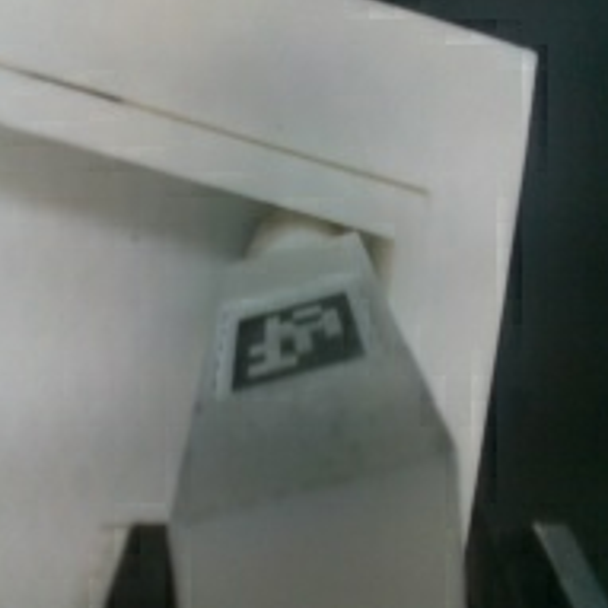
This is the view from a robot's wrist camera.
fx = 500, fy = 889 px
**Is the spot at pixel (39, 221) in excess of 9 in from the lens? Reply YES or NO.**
NO

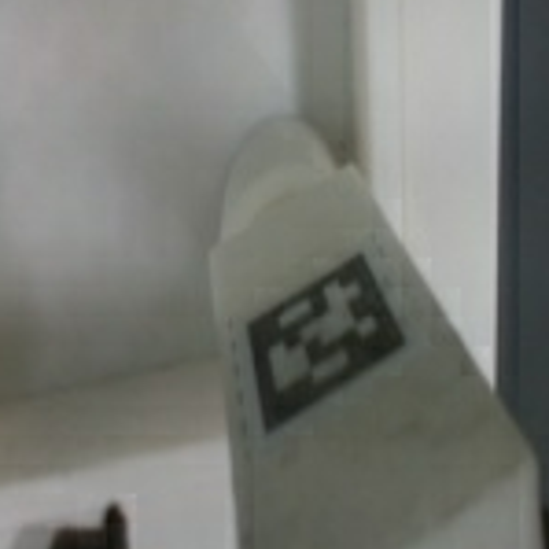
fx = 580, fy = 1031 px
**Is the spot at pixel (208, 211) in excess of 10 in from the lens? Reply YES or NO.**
NO

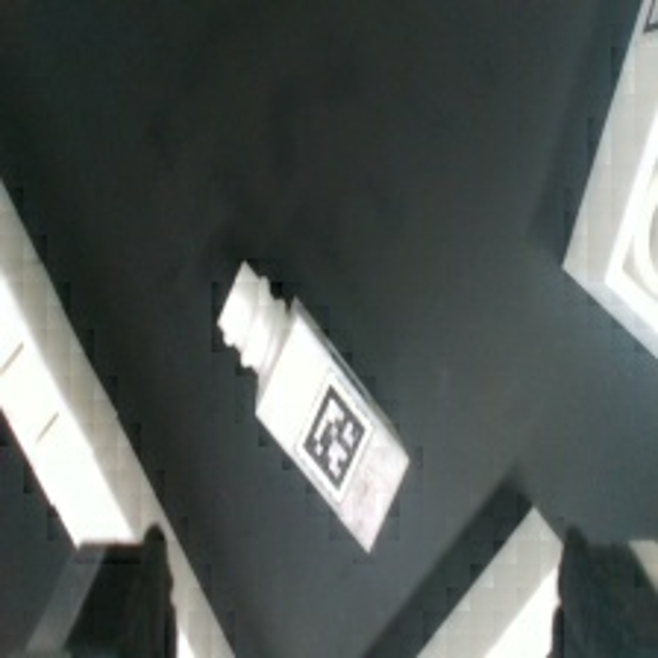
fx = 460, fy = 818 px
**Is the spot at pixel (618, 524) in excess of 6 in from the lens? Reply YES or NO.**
YES

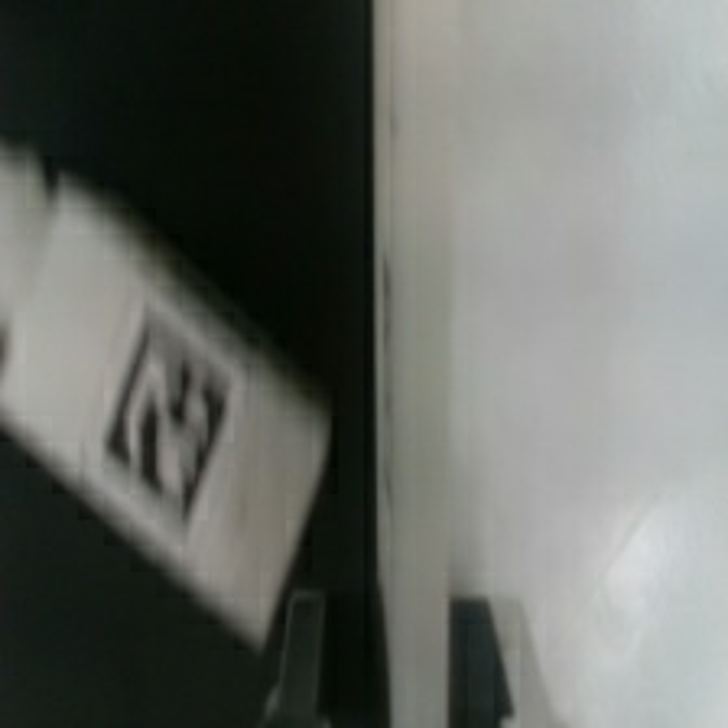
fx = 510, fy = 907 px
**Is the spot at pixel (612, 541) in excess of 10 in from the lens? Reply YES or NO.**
NO

